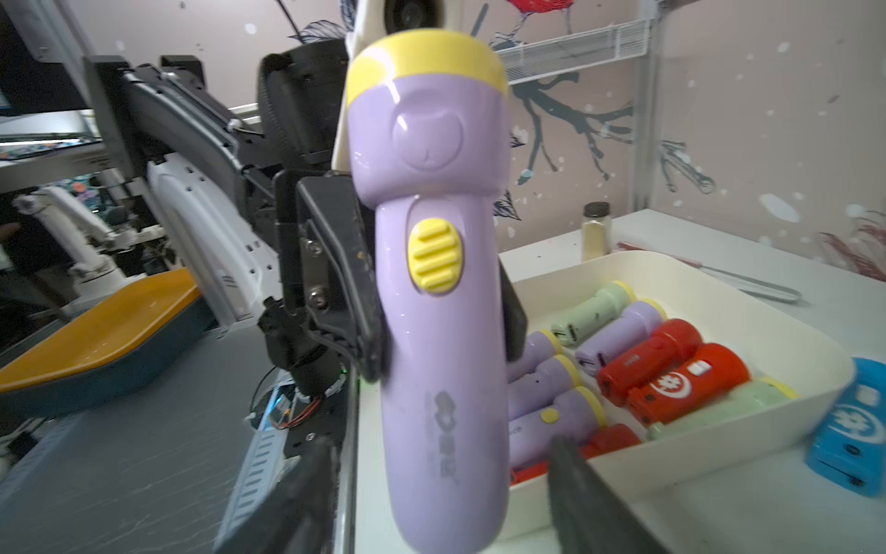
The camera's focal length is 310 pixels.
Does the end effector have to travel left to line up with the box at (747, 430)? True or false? False.
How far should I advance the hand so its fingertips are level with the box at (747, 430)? 0.100 m.
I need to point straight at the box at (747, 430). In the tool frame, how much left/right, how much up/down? 0.232 m to the right, then 0.117 m down.
